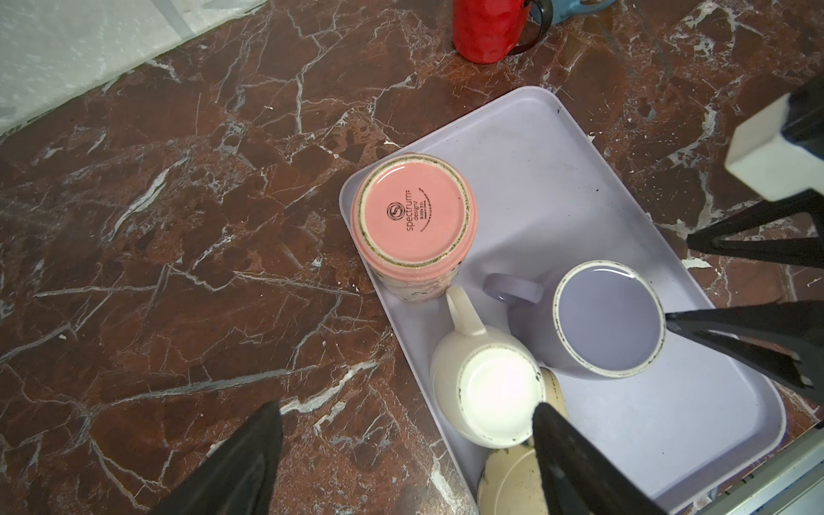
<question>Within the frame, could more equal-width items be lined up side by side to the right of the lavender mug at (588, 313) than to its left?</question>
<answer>No</answer>
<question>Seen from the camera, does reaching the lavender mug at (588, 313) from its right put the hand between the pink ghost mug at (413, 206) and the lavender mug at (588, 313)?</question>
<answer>No</answer>
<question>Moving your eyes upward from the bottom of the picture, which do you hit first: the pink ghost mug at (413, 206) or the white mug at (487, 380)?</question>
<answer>The white mug</answer>
